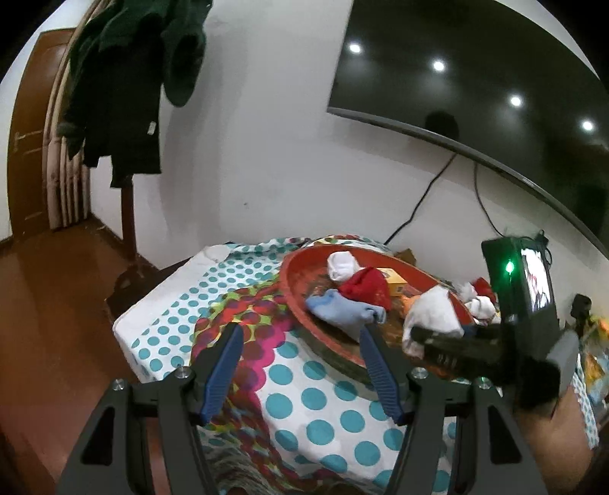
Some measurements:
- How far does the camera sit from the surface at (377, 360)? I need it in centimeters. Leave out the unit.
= 9.0
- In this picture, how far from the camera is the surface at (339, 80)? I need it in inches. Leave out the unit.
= 15.6
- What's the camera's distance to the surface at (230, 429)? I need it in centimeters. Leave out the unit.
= 23.9
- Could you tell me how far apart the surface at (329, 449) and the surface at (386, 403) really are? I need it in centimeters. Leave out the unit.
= 12.2
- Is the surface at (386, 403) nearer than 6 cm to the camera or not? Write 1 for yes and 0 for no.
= 0
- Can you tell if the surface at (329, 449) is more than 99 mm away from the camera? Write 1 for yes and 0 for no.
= 1
